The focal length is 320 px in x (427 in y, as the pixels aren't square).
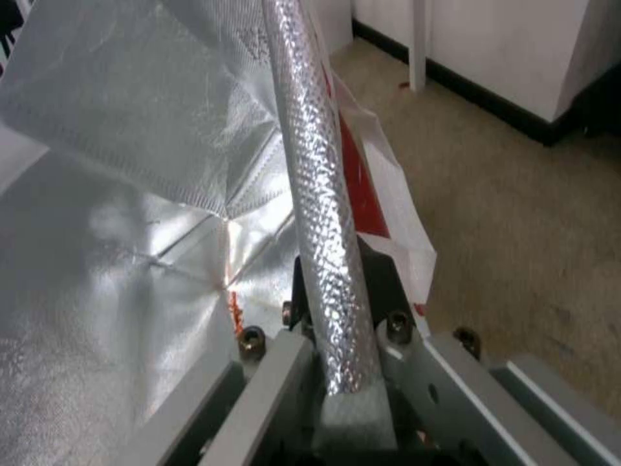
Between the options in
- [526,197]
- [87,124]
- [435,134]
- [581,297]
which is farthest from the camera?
[435,134]

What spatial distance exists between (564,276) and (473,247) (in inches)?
6.91

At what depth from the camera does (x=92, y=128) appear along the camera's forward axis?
0.649 ft

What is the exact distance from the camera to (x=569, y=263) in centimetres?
65.8

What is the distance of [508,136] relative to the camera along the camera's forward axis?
0.888 meters

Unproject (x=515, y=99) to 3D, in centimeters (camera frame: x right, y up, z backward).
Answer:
(57.3, 28.7, -87.2)

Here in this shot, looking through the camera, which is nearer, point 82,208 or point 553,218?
point 82,208

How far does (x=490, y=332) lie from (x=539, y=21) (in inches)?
22.76

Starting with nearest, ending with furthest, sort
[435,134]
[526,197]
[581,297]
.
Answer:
[581,297] < [526,197] < [435,134]

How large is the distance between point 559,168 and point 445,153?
0.276 metres

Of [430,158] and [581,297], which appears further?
[430,158]

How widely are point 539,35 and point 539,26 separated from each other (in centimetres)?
1.7

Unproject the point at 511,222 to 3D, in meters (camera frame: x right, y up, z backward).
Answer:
(0.474, 0.024, -0.740)

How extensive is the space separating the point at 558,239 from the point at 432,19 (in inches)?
25.47

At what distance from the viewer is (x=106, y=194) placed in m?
0.222

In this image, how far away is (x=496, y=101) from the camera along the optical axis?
0.922 meters

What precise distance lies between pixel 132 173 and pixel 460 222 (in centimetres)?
74.0

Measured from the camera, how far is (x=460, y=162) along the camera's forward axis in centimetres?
87.6

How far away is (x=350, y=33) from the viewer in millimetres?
1403

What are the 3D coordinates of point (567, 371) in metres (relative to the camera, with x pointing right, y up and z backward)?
(0.448, -0.179, -0.544)

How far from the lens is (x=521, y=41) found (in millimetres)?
798

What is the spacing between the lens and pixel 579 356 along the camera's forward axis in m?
0.556
